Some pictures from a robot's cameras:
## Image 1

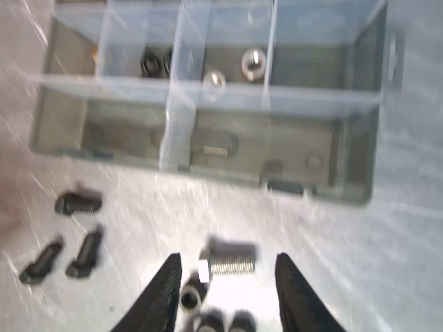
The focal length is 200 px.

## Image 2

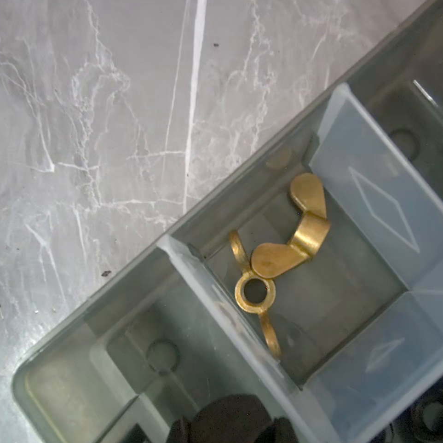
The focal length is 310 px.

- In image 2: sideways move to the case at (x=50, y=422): left by 5.5 centimeters
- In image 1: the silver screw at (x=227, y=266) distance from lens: 17.7 centimeters
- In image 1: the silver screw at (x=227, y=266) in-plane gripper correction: right by 0.0 centimeters, down by 7.8 centimeters
